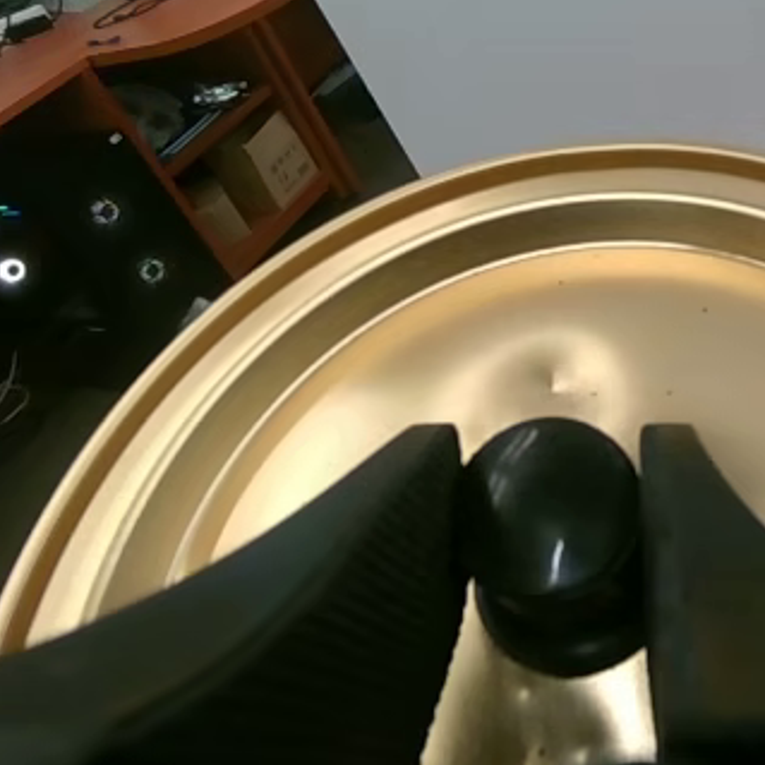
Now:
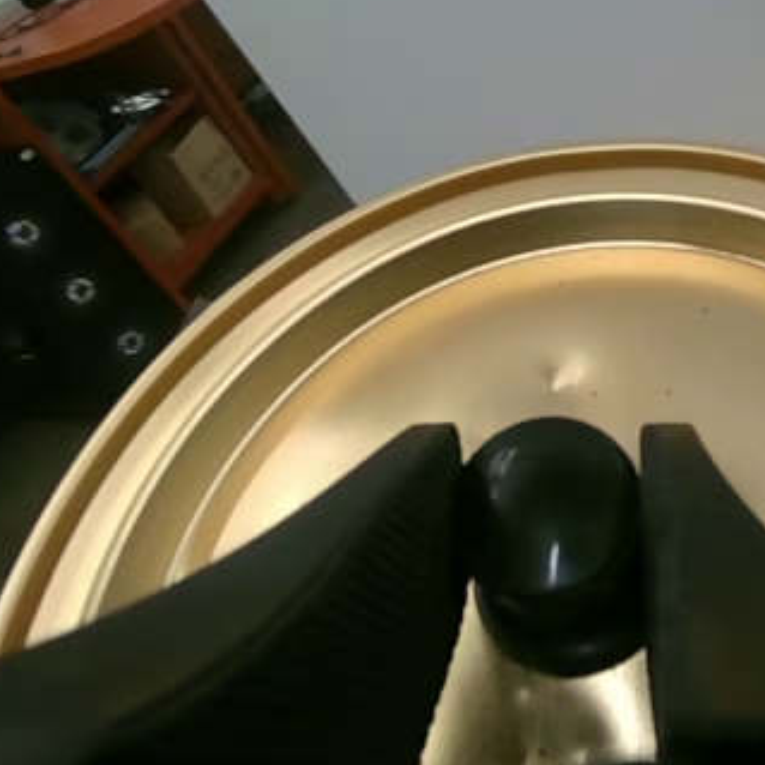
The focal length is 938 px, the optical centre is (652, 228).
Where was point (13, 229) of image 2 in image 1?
[96, 207]
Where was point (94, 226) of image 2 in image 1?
[169, 210]
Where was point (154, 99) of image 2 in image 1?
[233, 91]
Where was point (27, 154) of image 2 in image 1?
[115, 138]
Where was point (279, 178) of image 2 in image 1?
[342, 174]
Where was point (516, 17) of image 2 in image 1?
[632, 97]
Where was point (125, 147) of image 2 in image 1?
[203, 136]
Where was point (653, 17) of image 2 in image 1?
[758, 110]
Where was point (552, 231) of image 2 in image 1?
moved
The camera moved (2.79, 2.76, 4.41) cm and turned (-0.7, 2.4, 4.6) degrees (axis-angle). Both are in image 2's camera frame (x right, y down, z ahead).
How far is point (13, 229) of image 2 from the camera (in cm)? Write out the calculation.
Same point in image 1: (96, 207)
Lens distortion: too large to triangulate
Depth by eye ≈ 175.2 cm
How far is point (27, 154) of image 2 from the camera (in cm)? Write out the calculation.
Same point in image 1: (115, 138)
Lens distortion: too large to triangulate
Depth by eye ≈ 175.0 cm
